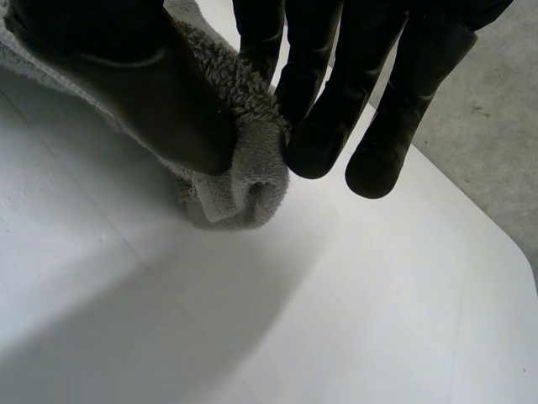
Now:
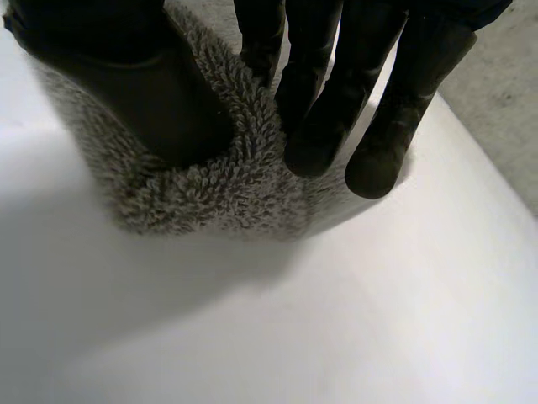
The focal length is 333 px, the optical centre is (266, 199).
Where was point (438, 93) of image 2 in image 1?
hidden
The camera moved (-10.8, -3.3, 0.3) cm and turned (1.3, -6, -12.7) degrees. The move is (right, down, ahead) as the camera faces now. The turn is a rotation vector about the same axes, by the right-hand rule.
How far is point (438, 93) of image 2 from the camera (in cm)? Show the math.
Same point in image 1: hidden, so can't triangulate
Depth ≈ 61.9 cm
